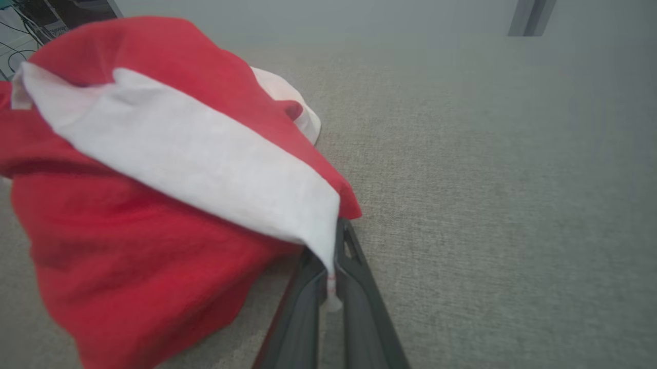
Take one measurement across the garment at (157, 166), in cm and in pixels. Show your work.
Physical size ≈ 13.2 cm
Edge pixels: (82, 26), (236, 314)
Size in pixels = sqrt((236 - 82)^2 + (314 - 26)^2) = 327 px
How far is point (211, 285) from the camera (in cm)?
8.5
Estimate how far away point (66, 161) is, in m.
0.080
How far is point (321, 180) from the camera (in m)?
0.094
